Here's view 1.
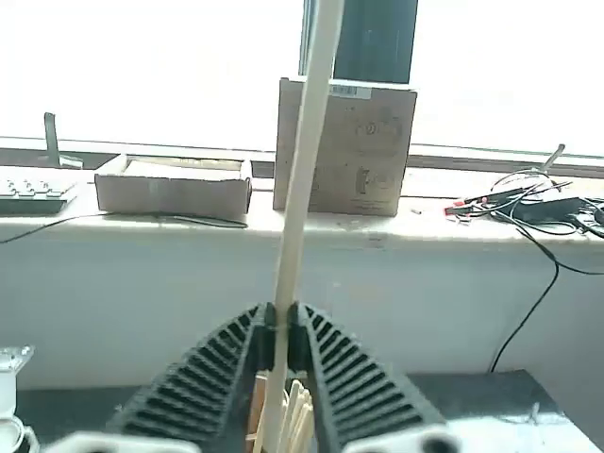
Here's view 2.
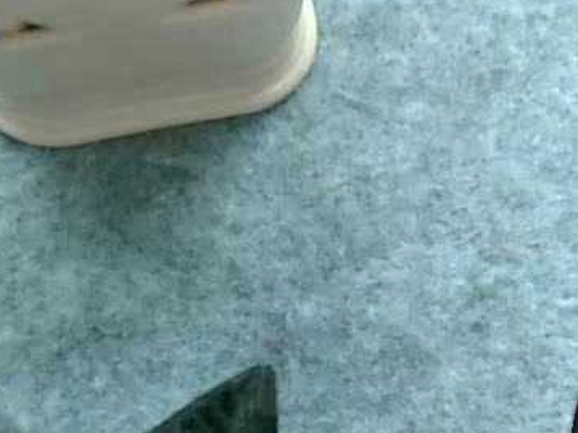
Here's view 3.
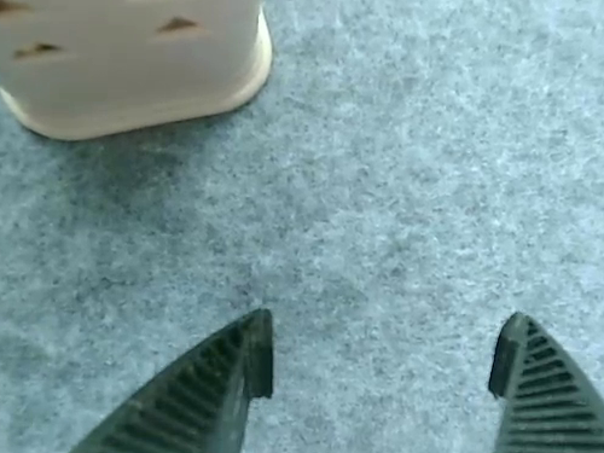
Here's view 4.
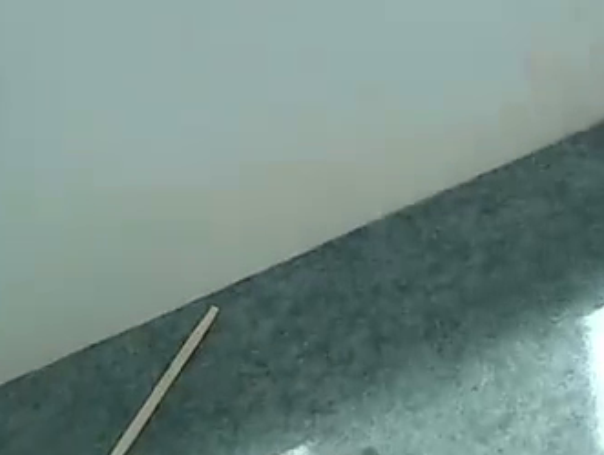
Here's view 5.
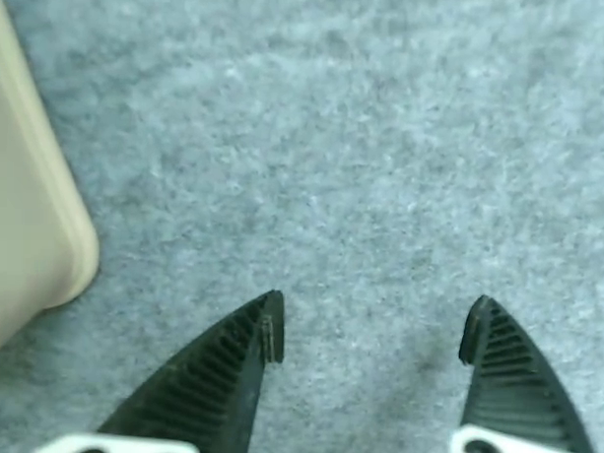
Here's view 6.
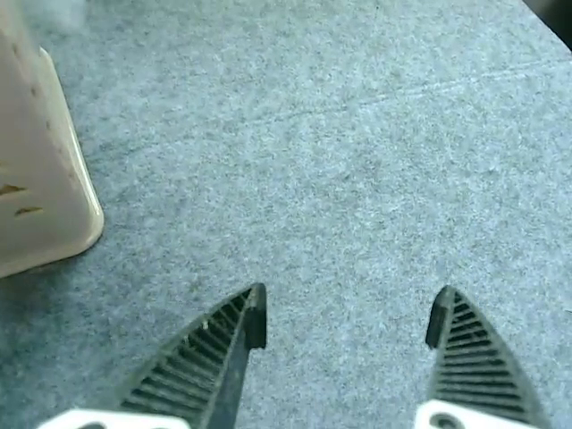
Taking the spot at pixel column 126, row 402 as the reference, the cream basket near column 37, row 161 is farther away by 6 centimeters.
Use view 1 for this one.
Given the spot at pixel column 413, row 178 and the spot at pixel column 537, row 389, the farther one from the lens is the spot at pixel column 413, row 178.
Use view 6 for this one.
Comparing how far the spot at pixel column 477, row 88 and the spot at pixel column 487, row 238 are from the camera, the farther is the spot at pixel column 477, row 88.
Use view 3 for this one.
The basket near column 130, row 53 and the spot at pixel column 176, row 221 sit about 5 centimeters from each other.
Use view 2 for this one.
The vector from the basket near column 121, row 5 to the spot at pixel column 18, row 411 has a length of 8 centimeters.
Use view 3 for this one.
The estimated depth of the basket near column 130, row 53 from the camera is 11 centimeters.
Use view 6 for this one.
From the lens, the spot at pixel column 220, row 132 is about 25 centimeters away.
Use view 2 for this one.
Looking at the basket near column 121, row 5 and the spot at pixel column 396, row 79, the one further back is the spot at pixel column 396, row 79.
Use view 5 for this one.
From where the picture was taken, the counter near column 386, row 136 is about 11 centimeters away.
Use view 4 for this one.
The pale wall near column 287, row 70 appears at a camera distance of 38 centimeters.
